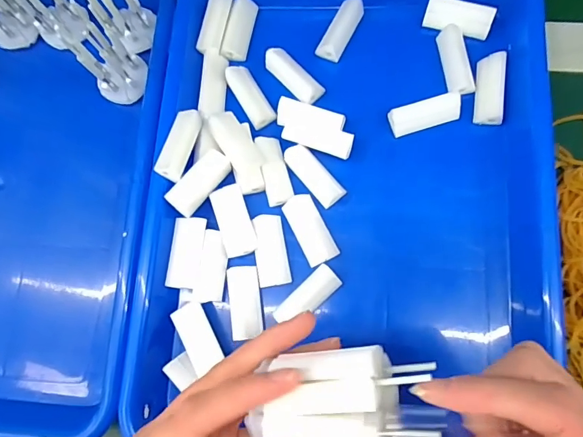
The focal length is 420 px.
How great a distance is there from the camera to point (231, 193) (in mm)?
279

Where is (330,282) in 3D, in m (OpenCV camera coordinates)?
(0.025, 0.040, 0.264)

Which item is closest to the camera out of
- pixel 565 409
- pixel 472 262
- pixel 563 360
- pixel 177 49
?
pixel 565 409

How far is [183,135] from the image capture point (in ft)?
0.893

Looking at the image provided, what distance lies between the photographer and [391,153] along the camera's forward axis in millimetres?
285

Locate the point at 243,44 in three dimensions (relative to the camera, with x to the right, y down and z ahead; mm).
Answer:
(-35, -128, 310)

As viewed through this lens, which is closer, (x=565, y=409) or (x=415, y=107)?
(x=565, y=409)

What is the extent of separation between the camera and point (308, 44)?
307 millimetres

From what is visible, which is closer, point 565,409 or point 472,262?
point 565,409

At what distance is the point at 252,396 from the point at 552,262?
7.29 inches

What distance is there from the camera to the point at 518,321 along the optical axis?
0.819ft

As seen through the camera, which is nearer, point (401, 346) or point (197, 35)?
point (401, 346)

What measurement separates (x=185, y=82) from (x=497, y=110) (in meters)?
0.213

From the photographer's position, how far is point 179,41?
29.9 cm

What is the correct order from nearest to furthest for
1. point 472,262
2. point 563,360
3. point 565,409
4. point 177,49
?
1. point 565,409
2. point 563,360
3. point 472,262
4. point 177,49

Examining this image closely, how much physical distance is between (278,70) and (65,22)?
6.67 inches

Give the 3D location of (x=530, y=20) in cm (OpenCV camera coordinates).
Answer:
(15.6, -12.9, 27.1)

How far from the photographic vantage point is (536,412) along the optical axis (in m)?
0.135

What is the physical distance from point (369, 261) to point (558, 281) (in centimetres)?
10.7

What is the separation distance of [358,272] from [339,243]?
0.074 ft

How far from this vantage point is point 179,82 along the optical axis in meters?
0.293

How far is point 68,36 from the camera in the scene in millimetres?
321
